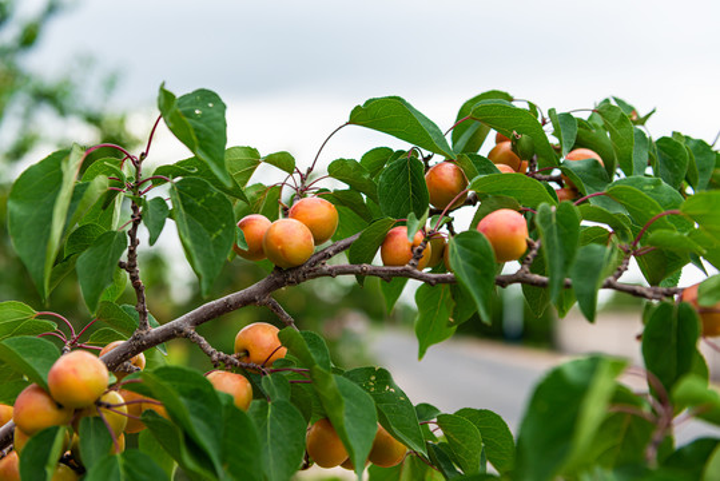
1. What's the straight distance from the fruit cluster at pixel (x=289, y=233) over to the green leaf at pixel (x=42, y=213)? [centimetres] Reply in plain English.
The straight-line distance between the fruit cluster at pixel (x=289, y=233) and the green leaf at pixel (x=42, y=213) is 17.4 centimeters.
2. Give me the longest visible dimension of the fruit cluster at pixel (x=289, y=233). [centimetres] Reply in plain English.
The length of the fruit cluster at pixel (x=289, y=233) is about 8.0 centimeters.
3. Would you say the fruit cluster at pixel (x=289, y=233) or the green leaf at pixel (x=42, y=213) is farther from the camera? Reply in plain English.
Between the fruit cluster at pixel (x=289, y=233) and the green leaf at pixel (x=42, y=213), the one lying at greater depth is the fruit cluster.
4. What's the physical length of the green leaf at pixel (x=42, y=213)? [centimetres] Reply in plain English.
The object referred to as the green leaf at pixel (x=42, y=213) is roughly 8.8 centimeters long.
